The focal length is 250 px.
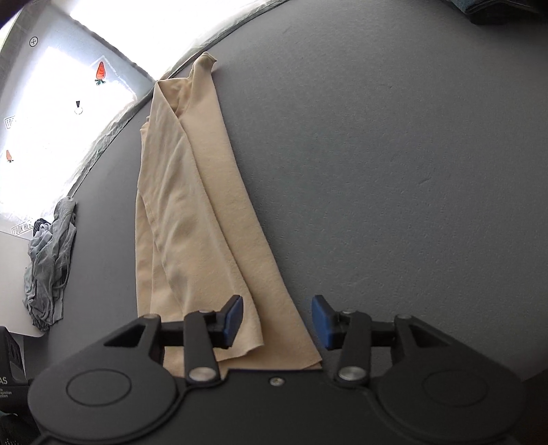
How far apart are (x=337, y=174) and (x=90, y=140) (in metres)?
0.816

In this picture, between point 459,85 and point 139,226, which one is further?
point 139,226

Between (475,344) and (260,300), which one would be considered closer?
(475,344)

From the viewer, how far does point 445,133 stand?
6.58 inches

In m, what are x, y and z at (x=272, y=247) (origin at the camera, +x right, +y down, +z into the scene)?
(-0.006, 0.008, 0.216)

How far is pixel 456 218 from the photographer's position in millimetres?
148

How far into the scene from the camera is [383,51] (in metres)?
0.225

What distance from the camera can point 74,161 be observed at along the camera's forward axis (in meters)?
0.640

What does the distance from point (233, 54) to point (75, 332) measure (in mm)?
675

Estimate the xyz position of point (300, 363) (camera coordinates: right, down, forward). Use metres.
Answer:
(0.015, 0.091, 0.169)

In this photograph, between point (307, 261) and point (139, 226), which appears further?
point (139, 226)

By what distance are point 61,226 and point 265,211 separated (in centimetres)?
68.5

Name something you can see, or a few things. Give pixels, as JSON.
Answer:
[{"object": "grey crumpled garment", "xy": [51, 267]}]

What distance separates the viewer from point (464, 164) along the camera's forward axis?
15.4cm

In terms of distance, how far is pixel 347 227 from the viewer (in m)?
0.189

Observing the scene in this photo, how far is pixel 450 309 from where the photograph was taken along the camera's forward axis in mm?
135

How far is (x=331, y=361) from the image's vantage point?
6.30 inches

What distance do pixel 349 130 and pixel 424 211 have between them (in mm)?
103
